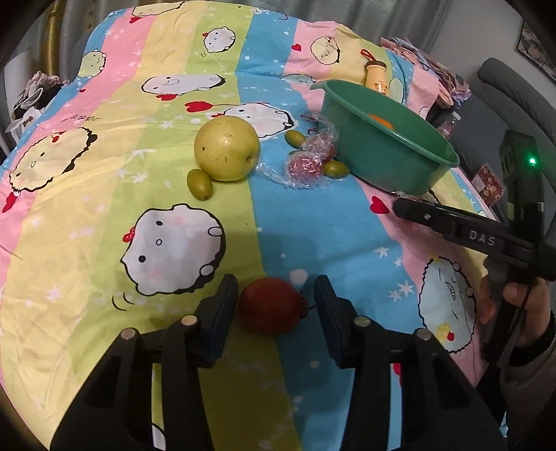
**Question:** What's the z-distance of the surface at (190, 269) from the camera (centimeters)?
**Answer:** 12.2

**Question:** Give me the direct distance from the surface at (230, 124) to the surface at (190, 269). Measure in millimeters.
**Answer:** 111

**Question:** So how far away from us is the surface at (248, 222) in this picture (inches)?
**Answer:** 6.2

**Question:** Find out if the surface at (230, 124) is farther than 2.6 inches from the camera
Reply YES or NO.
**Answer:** YES

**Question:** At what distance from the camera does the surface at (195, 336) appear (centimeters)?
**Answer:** 6.9

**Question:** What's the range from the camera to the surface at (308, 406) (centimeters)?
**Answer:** 8.5

